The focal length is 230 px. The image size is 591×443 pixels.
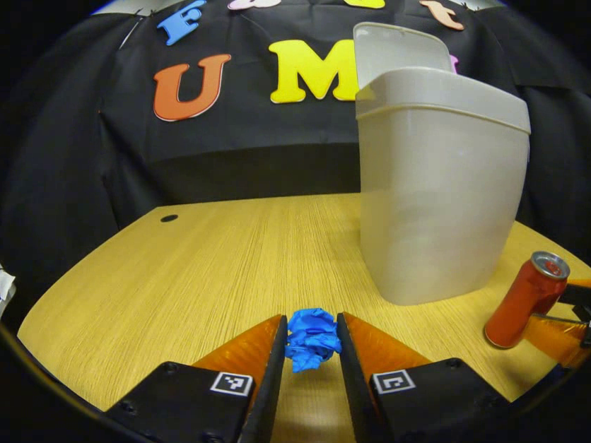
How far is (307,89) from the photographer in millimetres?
602

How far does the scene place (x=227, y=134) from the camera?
64.7cm

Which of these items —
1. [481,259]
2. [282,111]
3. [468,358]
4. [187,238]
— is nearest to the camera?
[468,358]

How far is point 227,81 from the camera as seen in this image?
1.916 ft

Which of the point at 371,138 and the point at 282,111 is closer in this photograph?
the point at 371,138

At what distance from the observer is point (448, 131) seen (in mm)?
145

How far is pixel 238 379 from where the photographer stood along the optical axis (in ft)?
0.206

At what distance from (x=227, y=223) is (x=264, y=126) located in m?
0.363

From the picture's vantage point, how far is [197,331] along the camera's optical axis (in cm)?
21.4

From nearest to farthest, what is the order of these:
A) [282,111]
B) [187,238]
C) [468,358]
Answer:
[468,358] < [187,238] < [282,111]

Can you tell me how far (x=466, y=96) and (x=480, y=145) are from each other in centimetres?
5.4

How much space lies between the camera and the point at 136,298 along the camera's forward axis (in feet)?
0.858

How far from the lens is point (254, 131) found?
65.1 cm

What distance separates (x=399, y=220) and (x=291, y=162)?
536 mm

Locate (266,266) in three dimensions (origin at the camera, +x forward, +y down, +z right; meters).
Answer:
(0.351, 0.080, -0.047)

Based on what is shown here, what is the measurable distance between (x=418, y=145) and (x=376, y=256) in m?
0.171

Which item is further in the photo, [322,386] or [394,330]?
[394,330]

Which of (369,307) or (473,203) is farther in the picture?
(369,307)

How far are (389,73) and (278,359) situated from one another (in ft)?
0.831

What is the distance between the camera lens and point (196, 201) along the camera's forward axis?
726 millimetres

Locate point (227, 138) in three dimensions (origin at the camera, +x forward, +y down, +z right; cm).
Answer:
(65.1, -29.9, -21.9)

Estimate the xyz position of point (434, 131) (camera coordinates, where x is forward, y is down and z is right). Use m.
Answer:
(0.149, -0.087, 0.114)

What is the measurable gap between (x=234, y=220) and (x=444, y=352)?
53.0cm
